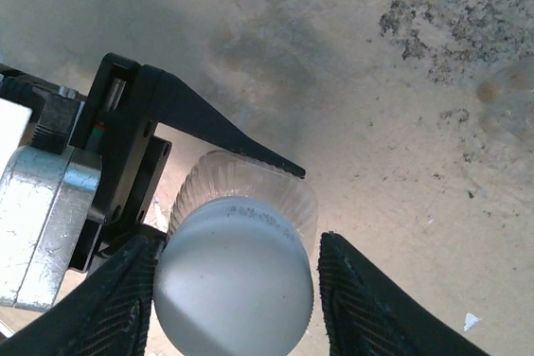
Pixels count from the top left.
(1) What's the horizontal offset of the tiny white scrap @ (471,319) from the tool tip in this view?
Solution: Right 6.8 in.
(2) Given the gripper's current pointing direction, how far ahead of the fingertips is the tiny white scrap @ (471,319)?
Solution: About 4.2 in.
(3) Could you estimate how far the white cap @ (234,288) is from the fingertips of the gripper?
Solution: About 0.3 in.
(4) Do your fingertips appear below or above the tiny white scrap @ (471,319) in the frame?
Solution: Above.
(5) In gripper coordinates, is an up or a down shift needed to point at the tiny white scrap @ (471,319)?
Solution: Down.
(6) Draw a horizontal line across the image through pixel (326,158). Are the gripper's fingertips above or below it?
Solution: Below.
